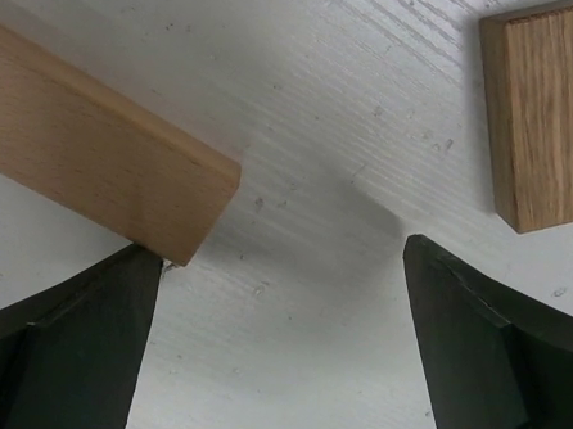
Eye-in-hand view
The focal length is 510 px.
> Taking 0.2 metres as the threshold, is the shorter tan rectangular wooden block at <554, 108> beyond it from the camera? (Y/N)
N
